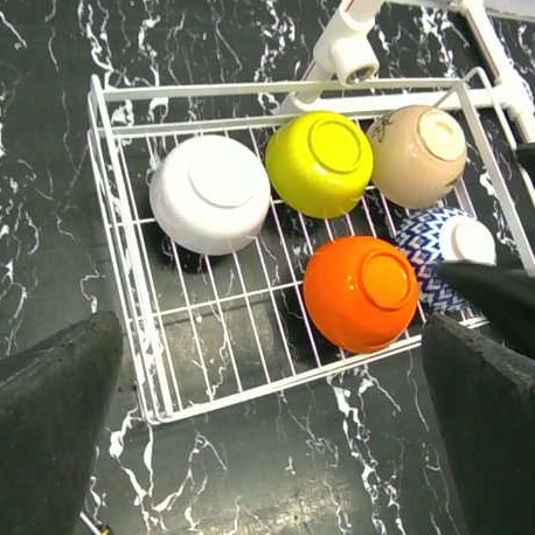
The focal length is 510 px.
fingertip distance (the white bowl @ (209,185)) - 28.7 cm
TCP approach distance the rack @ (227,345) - 16.5 cm
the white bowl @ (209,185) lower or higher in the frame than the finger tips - higher
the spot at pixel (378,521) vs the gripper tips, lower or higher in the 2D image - lower
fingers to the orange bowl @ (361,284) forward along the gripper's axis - 18.5 cm
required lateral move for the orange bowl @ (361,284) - right
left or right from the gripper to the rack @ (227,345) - left
